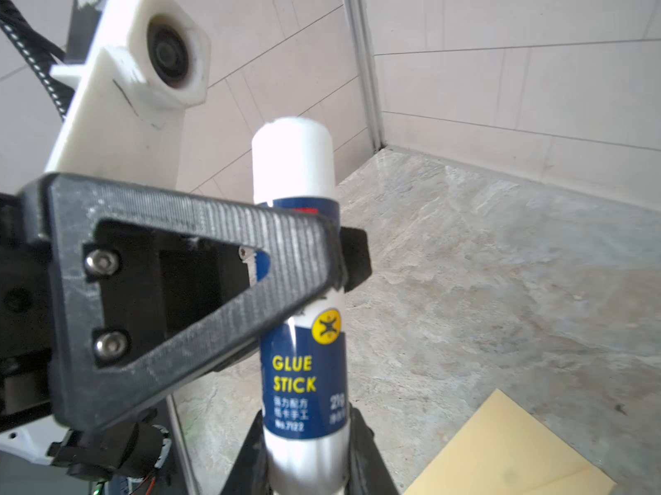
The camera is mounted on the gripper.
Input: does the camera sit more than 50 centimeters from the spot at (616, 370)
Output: no
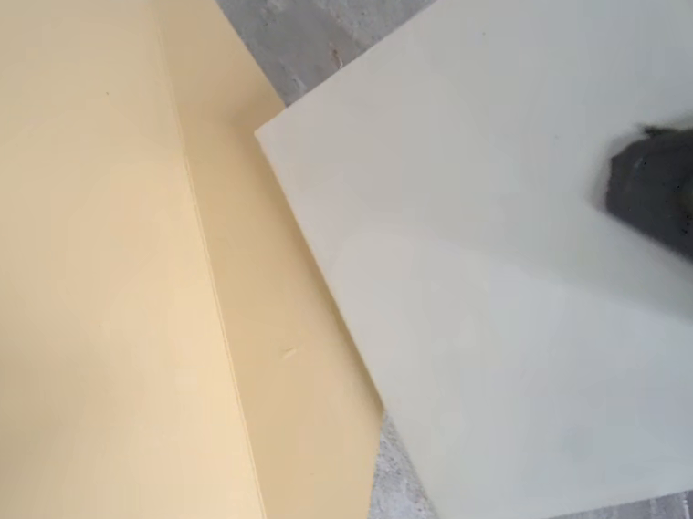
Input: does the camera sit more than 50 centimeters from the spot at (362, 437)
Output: no
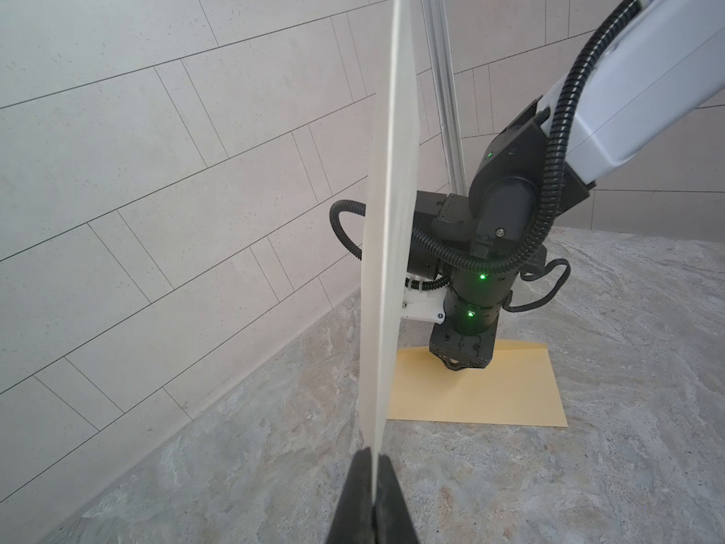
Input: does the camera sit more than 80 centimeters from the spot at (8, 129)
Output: no
